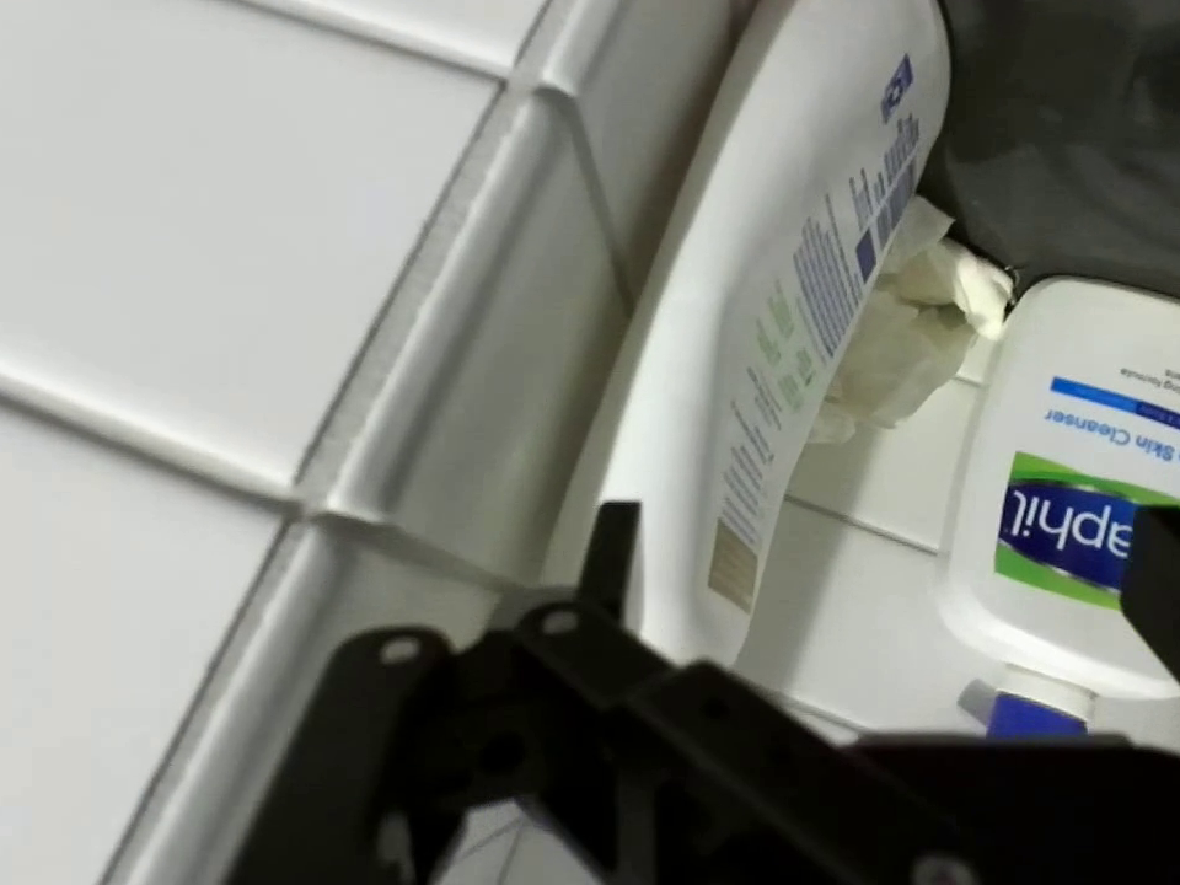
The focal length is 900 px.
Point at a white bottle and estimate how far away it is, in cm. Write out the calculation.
Pixel: (1132, 416)
Edge pixels: (1061, 680), (1167, 298)
Apparent size = √((1167 − 1061)² + (680 − 298)²) = 396 px
Physical size ≈ 13.0 cm
Distance = focal length × physical size / apparent size = 900 × 13.0 / 396 = 29.5 cm
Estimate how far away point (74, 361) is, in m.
0.125
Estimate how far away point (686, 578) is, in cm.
18.4
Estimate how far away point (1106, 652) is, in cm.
27.8
